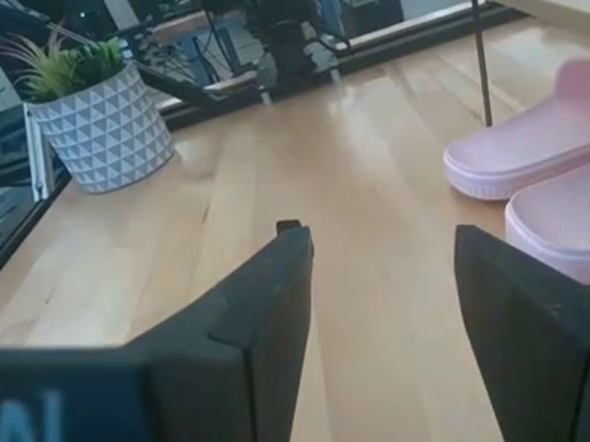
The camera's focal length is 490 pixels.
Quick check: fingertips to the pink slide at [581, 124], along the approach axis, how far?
About 28.7 cm.
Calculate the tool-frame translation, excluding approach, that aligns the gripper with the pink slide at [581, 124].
Shift 18.0 cm right and 4.9 cm down.
